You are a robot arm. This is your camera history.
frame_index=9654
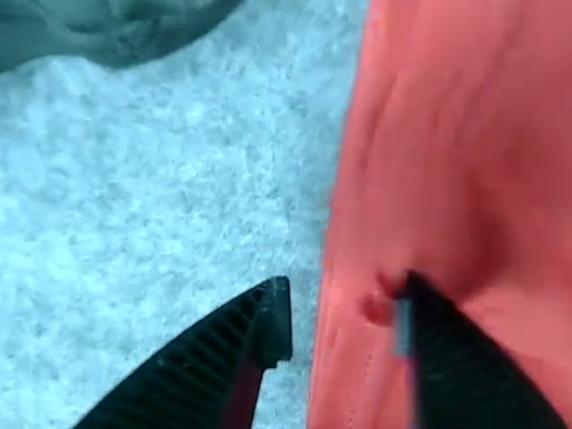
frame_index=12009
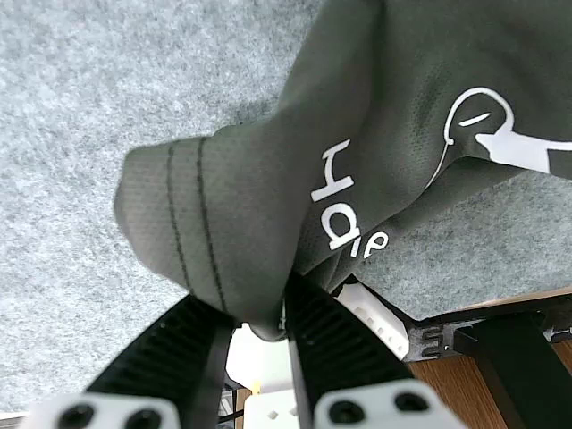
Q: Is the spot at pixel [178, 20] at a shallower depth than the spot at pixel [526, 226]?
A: Yes.
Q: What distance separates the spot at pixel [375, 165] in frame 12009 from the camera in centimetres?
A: 15.1 cm.
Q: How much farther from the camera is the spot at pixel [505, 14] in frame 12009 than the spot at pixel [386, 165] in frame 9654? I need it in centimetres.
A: 2.6 cm.
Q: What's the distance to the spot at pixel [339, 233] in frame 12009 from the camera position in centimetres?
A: 14.4 cm.
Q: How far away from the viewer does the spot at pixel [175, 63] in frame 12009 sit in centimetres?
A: 16.4 cm.
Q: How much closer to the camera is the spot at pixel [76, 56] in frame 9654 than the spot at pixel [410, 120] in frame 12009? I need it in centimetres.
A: 3.8 cm.
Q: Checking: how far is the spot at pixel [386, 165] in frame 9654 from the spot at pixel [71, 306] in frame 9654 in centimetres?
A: 9.0 cm.
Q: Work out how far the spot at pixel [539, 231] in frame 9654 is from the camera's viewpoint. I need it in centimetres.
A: 11.7 cm.
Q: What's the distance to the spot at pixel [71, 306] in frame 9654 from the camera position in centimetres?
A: 14.7 cm.
